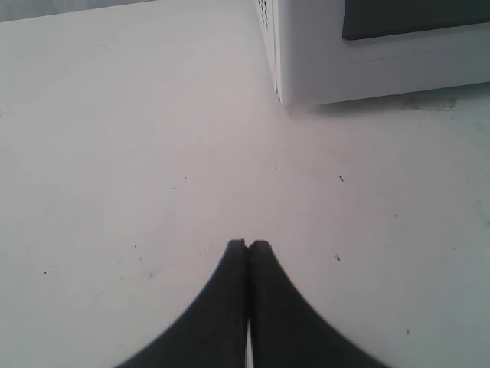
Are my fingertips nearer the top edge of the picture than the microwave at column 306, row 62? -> no
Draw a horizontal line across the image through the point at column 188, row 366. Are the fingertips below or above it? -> above
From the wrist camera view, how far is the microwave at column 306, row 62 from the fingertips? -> 25 centimeters
